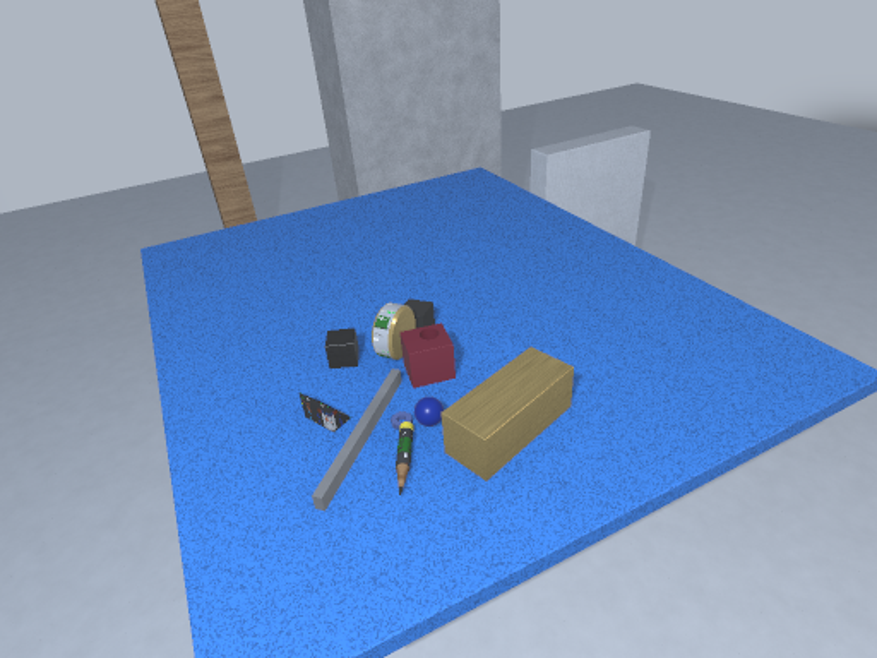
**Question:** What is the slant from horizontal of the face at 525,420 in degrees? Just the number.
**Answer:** 89

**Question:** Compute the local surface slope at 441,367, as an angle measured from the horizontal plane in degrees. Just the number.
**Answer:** 90

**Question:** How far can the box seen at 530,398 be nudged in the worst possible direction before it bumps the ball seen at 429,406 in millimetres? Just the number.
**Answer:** 34

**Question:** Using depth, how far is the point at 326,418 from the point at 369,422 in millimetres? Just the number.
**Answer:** 59

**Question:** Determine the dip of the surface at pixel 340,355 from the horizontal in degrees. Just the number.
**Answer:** 90

